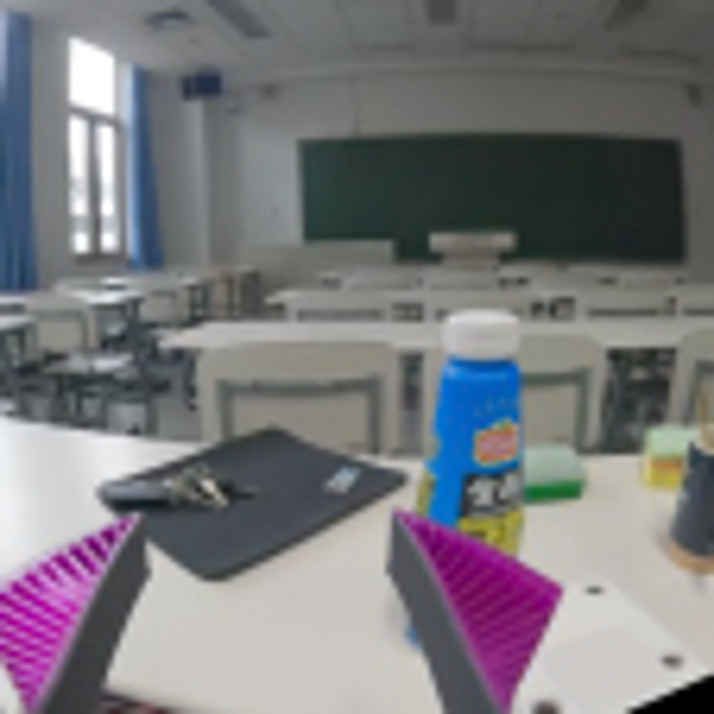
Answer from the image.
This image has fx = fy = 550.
**Of the two, the white table seen at (319, 609) and the spot at pixel (331, 224), which one is farther back? Reply in plain English.**
It would be the spot at pixel (331, 224).

**Measured from the camera, is the green blackboard seen at (489, 192) farther than the blue bottle seen at (483, 420)?**
Yep.

**Who's farther from the camera here, the spot at pixel (34, 173) or the spot at pixel (394, 161)? Reply in plain English.**
The spot at pixel (394, 161), it's more distant.

**Please tell me whether the spot at pixel (41, 154) or the spot at pixel (641, 597) is farther from the camera. Reply in plain English.**
Looks like the spot at pixel (41, 154).

